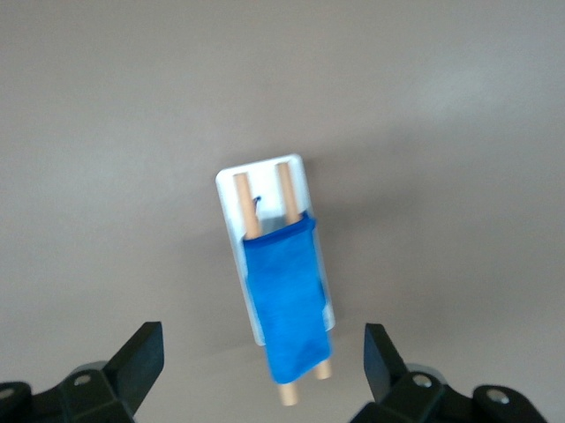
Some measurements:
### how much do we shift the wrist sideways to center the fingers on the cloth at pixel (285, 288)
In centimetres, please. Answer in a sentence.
Measured sideways from the fingers, the position of the cloth at pixel (285, 288) is 1.0 cm to the right.

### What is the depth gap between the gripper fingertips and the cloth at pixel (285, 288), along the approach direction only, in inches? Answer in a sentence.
Projected onto the approach axis, the distance from the fingertips to the cloth at pixel (285, 288) comes to 6.0 in.

